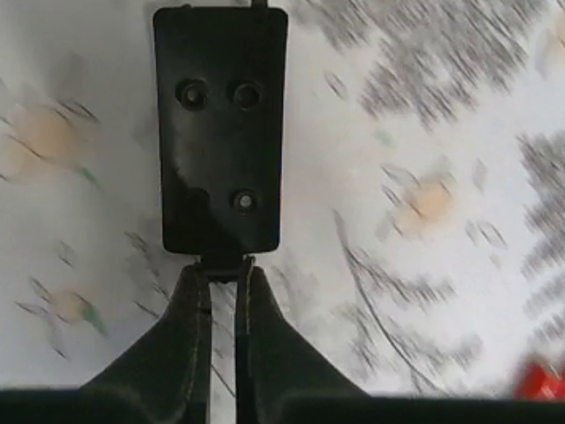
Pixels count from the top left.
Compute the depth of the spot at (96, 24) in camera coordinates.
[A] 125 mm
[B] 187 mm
[A]
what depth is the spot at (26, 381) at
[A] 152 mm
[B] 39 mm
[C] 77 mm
[A]
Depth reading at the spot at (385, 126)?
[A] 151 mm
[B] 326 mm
[A]
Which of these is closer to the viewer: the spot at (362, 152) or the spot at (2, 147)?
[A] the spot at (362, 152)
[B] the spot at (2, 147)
[B]
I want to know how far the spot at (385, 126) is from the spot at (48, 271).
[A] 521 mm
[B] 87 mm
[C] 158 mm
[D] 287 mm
[B]
